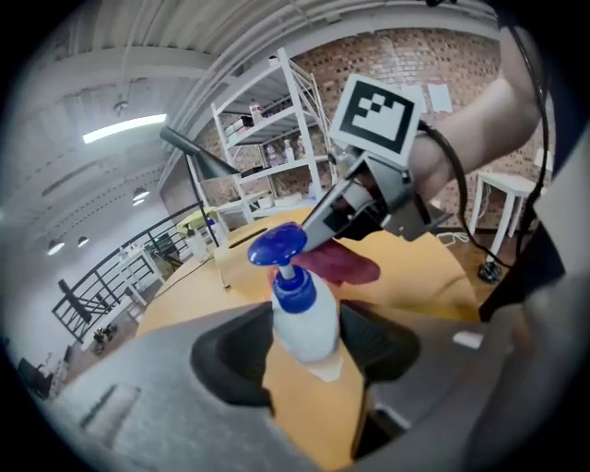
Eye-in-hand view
Operator: What is the depth value of the bottle near [300, 310]?
Robot: 8.3 centimetres, roughly.
Operator: What is the depth value of the cloth near [336, 262]?
Robot: 16.2 centimetres, roughly.
Operator: What is the depth value of pixel [235, 289]?
Robot: 33.1 centimetres, roughly.
